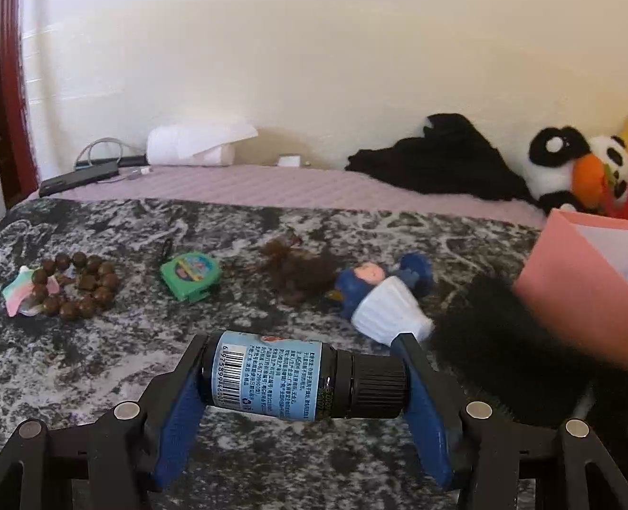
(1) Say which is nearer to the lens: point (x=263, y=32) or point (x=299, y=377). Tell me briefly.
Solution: It's point (x=299, y=377).
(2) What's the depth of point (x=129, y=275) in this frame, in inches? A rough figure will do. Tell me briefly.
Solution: 13 inches.
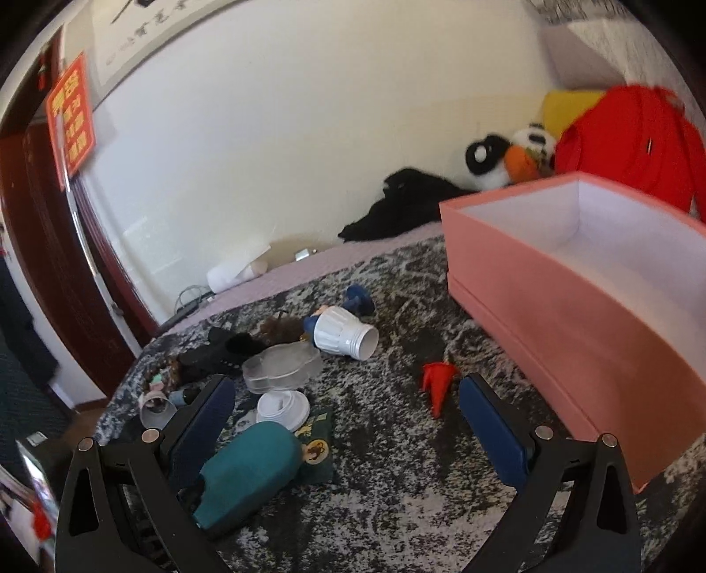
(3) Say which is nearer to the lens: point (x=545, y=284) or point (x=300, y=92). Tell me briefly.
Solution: It's point (x=545, y=284).
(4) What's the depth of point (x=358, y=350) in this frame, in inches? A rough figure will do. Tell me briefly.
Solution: 12 inches.
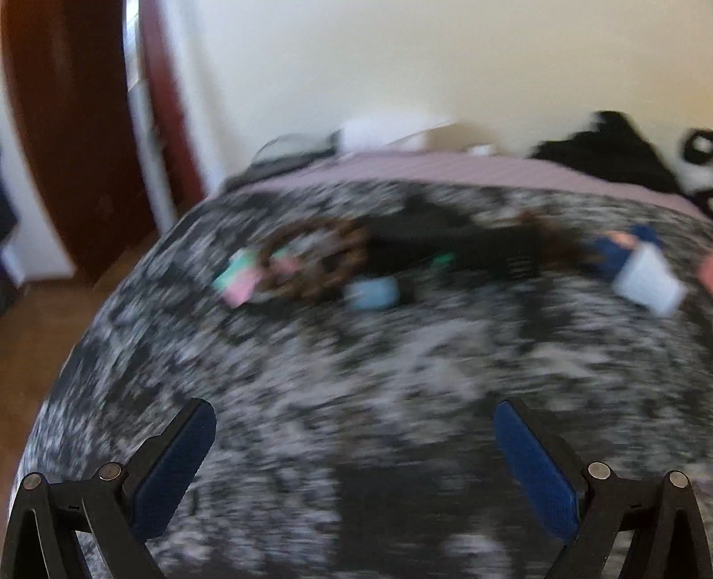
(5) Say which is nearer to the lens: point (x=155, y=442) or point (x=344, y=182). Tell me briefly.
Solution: It's point (x=155, y=442).
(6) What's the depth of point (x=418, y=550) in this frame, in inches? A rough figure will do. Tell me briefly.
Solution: 4 inches.
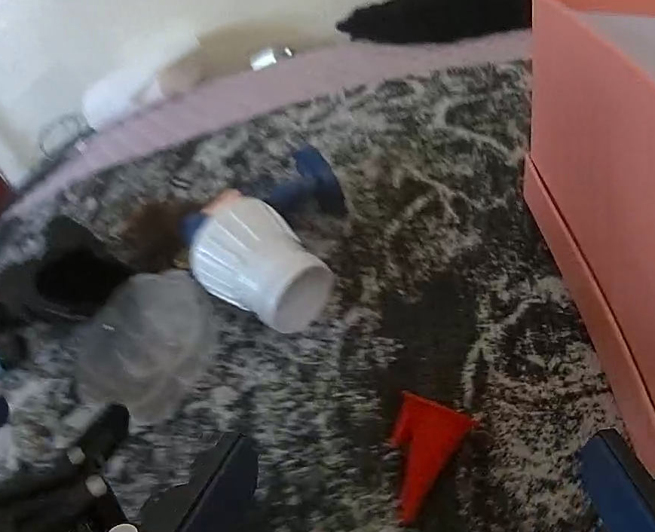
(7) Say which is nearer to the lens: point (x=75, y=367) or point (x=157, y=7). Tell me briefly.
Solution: It's point (x=75, y=367).
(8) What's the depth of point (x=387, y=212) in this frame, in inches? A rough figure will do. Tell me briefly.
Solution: 11 inches.
